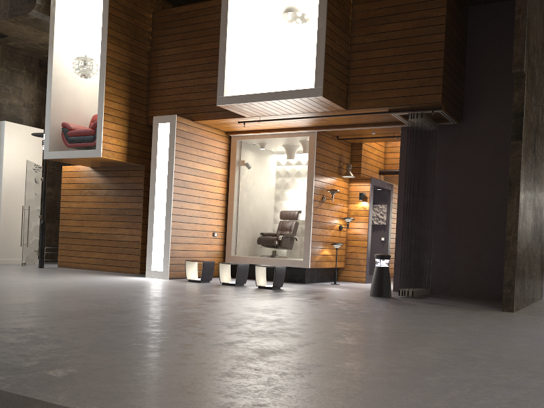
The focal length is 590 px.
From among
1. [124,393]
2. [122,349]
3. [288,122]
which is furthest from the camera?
[288,122]

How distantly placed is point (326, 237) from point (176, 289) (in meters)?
4.23

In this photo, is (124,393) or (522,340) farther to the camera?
(522,340)

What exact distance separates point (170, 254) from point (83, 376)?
8.00 m

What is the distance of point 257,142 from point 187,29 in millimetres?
2665

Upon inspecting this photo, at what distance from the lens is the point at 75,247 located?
1312cm

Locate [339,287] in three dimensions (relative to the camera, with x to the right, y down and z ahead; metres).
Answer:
(1.27, 1.58, 11.02)

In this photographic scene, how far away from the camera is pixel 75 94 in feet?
41.4

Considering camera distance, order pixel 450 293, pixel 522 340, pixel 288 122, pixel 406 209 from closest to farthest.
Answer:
1. pixel 522 340
2. pixel 406 209
3. pixel 450 293
4. pixel 288 122

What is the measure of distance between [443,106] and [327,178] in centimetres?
338

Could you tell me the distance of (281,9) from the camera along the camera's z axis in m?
11.8

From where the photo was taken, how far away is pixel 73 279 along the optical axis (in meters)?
10.1

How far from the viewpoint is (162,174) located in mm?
11354

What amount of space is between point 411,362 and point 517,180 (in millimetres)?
4854

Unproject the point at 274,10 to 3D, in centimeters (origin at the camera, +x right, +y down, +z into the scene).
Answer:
(4, -367, 1157)

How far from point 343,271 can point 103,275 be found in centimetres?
508

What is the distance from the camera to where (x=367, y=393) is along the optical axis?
10.0 ft

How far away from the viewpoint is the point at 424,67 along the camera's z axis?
9.39 metres

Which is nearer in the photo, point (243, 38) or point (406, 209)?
point (406, 209)

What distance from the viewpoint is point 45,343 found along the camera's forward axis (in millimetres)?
4091

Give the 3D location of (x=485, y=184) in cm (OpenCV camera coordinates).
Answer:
(366, -33, 1009)

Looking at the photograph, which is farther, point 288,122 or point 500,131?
point 288,122

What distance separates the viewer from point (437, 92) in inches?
364
